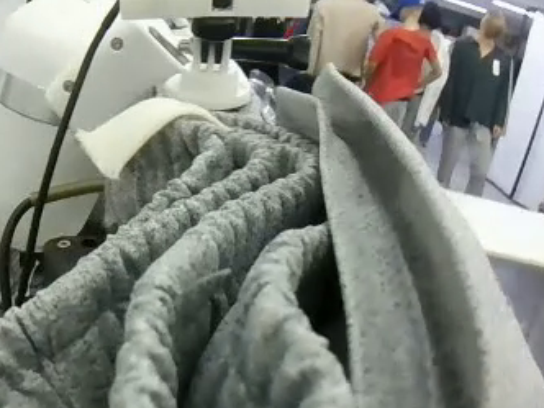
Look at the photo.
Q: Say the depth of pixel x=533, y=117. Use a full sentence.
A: Looking through the camera, pixel x=533, y=117 is about 522 centimetres away.
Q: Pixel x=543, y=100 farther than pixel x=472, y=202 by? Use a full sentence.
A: Measured from the camera, pixel x=543, y=100 sits behind pixel x=472, y=202 by 295 centimetres.
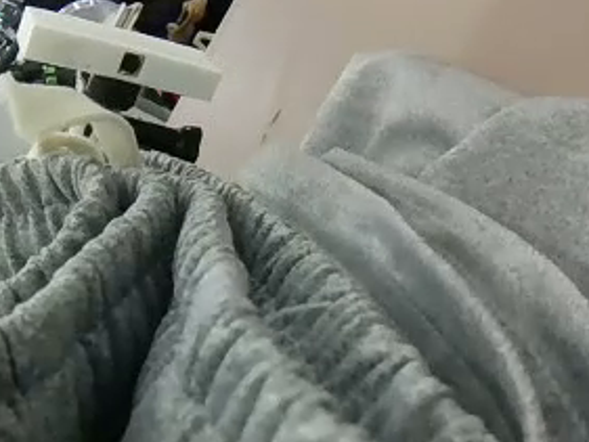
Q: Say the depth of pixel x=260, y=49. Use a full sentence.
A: Looking through the camera, pixel x=260, y=49 is about 54 centimetres away.
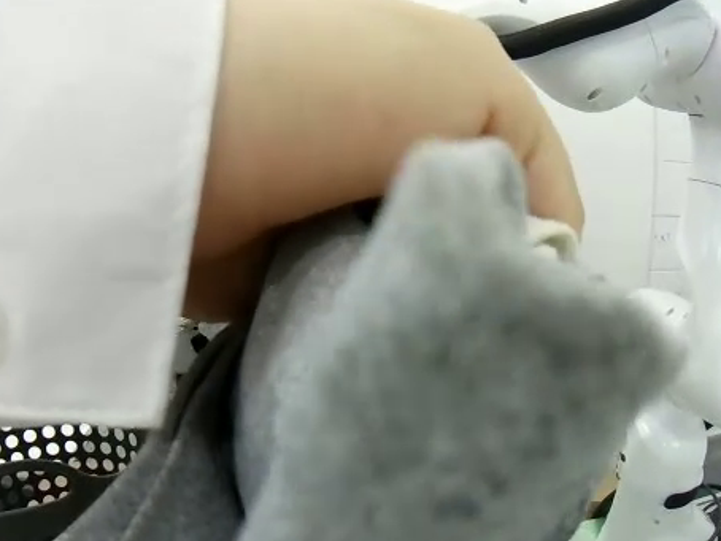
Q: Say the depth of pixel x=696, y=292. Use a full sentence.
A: Looking through the camera, pixel x=696, y=292 is about 54 centimetres away.
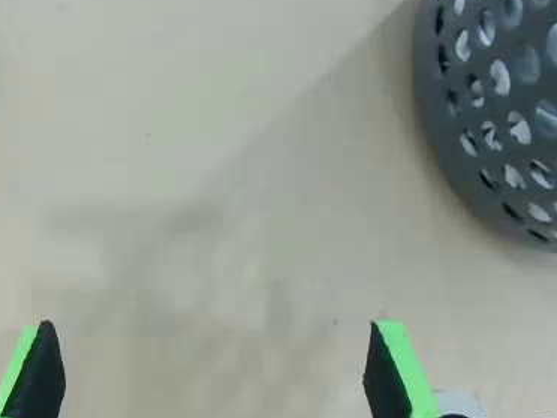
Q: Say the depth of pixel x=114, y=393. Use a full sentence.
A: Looking through the camera, pixel x=114, y=393 is about 23 centimetres away.
